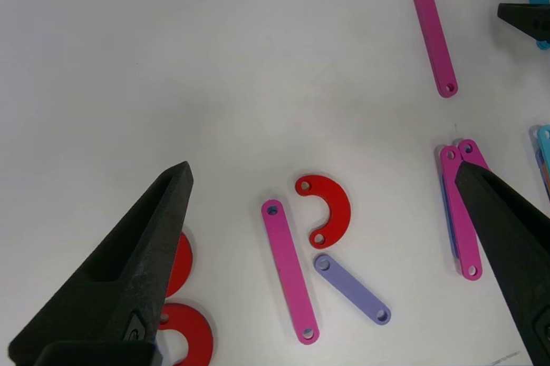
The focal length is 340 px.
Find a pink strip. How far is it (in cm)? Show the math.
Position in the image: (286, 258)
Edge pixels: (269, 200), (310, 343)
Size in the image = √((310 - 269)² + (343 - 200)²) = 149 px
Real size ≈ 13.2 cm
Depth = focal length · real size / size in the image = 340 · 13.2 / 149 = 30.1 cm
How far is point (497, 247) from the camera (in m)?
0.10
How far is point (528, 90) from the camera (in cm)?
35.8
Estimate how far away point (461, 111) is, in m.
0.35
